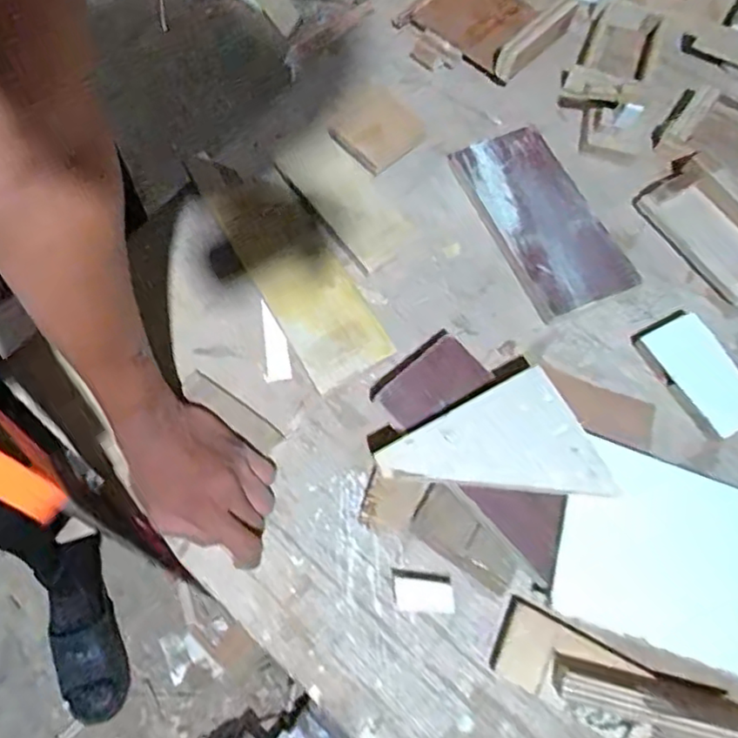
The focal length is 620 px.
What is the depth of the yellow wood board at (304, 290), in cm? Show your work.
Edges: (196, 159), (337, 387)
True size ≈ 25.7 cm
Apparent size = √((337 − 196)² + (387 − 159)²) = 268 px
Distance = focal length × true size ÷ apparent size = 620 × 25.7 ÷ 268 = 59.5 cm
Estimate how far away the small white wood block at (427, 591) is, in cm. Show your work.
Edges: (393, 590), (454, 594)
True size ≈ 4.6 cm
Apparent size = √((454 − 393)² + (594 − 590)²) = 61 px
Distance = focal length × true size ÷ apparent size = 620 × 4.6 ÷ 61 = 46.8 cm
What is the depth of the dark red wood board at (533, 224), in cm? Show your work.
Edges: (495, 137), (593, 302)
True size ≈ 18.4 cm
Apparent size = √((593 − 495)² + (302 − 137)²) = 192 px
Distance = focal length × true size ÷ apparent size = 620 × 18.4 ÷ 192 = 59.4 cm
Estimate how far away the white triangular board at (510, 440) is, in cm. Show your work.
Edges: (374, 456), (614, 478)
True size ≈ 18.3 cm
Apparent size = √((614 − 374)² + (478 − 456)²) = 241 px
Distance = focal length × true size ÷ apparent size = 620 × 18.3 ÷ 241 = 47.1 cm
